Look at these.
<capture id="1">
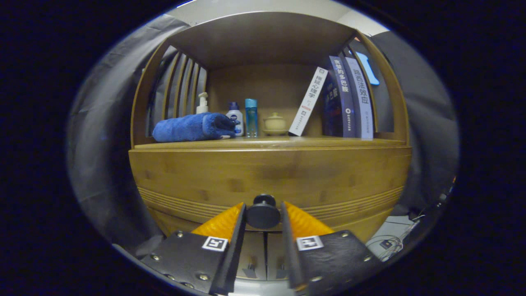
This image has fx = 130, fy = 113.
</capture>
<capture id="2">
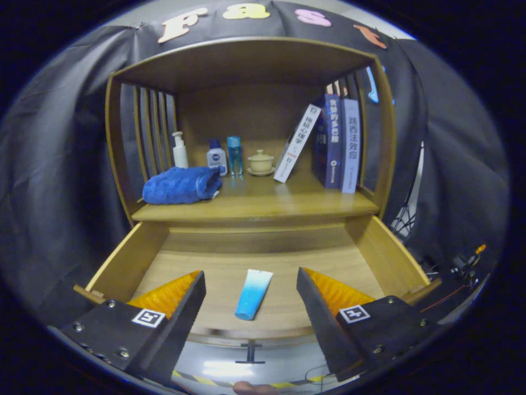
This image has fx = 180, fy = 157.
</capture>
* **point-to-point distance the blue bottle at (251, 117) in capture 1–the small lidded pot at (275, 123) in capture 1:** 8.4 cm.
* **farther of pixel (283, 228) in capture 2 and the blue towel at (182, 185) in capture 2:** Pixel (283, 228) in capture 2.
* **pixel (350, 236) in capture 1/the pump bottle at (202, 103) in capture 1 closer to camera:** Pixel (350, 236) in capture 1.
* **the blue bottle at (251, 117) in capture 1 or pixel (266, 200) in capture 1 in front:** Pixel (266, 200) in capture 1.
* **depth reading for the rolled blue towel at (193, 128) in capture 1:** 21.4 cm.
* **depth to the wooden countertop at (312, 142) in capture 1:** 15.5 cm.
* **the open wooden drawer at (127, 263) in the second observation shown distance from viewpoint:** 24.8 cm.
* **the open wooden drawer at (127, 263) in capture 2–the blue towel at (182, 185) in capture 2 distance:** 21.7 cm.
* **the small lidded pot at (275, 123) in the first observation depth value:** 39.4 cm.
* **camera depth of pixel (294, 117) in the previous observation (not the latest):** 48.8 cm.
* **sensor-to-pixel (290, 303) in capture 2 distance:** 25.6 cm.
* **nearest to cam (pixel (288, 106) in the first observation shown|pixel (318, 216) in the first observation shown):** Pixel (318, 216) in the first observation shown.
